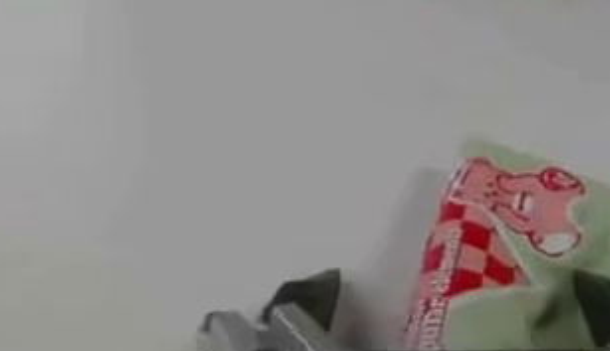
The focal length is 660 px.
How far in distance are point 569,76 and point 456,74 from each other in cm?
7.7

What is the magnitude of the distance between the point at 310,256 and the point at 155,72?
0.464ft

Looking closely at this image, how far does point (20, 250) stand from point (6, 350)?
0.041 meters

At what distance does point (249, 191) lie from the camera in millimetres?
282

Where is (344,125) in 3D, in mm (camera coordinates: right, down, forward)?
(21, -25, 325)

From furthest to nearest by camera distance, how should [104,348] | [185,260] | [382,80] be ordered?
[382,80], [185,260], [104,348]

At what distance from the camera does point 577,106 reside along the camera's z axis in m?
0.361

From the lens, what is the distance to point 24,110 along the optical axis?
1.014 ft

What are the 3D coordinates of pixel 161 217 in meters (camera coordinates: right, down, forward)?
(-0.053, 0.016, 0.266)

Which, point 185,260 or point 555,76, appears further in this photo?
point 555,76

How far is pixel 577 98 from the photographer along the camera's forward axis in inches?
14.50

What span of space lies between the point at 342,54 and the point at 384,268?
163mm

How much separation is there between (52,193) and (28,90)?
2.85 inches

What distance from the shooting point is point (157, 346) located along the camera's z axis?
0.727ft

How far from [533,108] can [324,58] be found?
12.1 centimetres

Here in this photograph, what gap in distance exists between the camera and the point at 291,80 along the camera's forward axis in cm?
35.1

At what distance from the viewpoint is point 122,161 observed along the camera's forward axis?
28.8 cm

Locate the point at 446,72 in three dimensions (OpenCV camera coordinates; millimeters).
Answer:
(83, -60, 373)

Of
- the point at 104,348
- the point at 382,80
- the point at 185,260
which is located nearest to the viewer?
the point at 104,348

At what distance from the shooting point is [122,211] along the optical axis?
0.266 meters

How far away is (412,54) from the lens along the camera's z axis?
15.15 inches

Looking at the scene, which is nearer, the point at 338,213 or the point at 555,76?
the point at 338,213
